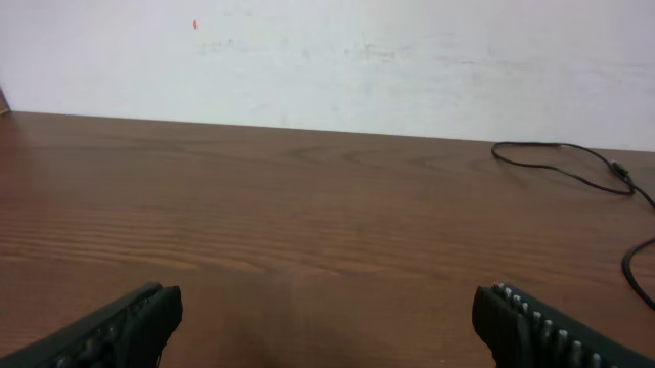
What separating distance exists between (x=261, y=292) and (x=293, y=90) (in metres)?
0.384

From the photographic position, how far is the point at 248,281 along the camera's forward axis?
309 millimetres

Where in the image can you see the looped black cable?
(532, 145)

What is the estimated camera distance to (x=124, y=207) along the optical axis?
388mm

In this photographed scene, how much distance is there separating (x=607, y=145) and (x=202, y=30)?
775 mm

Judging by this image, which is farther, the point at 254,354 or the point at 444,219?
the point at 444,219

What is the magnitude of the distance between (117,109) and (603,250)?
766mm

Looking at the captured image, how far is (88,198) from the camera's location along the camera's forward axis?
396mm

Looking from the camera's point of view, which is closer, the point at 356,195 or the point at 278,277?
the point at 278,277

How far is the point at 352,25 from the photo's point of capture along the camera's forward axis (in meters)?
0.527

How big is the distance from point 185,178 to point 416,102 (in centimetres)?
40.3

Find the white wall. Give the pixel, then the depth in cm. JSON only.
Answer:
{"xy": [307, 51], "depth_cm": 54.7}

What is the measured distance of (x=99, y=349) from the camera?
6.2cm

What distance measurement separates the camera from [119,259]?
0.320 meters

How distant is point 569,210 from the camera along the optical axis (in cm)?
45.2

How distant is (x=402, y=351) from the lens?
0.860ft

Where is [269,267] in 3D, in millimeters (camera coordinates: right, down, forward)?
(-59, 81, 326)

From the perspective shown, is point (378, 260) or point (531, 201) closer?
point (378, 260)

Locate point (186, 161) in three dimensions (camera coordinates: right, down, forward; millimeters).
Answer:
(-211, -34, 488)
